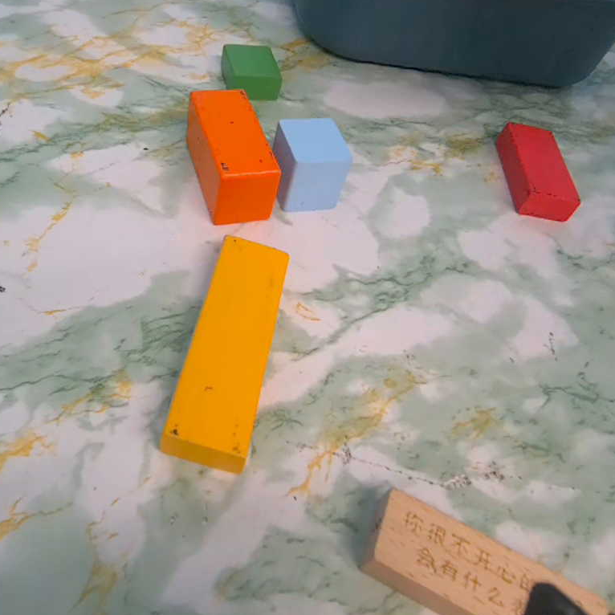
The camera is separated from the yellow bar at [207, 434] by 0.184 m.
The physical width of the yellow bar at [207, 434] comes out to 0.029 m.
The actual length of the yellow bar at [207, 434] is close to 0.092 m.
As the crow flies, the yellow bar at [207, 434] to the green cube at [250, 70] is 0.214 m.
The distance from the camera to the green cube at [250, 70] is 0.314 m.
